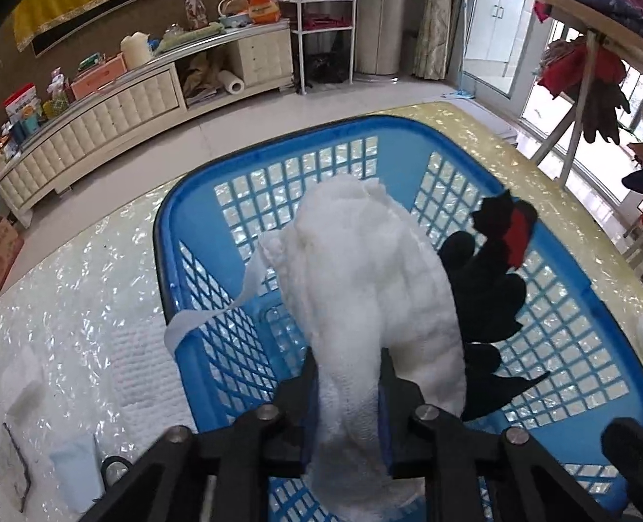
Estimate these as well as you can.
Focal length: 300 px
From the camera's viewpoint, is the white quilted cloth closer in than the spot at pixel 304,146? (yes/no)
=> yes
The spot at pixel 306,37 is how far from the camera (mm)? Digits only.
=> 1287
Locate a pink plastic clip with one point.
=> can't see any pink plastic clip
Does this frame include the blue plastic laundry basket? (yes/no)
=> yes
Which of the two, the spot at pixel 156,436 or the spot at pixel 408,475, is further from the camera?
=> spot at pixel 156,436
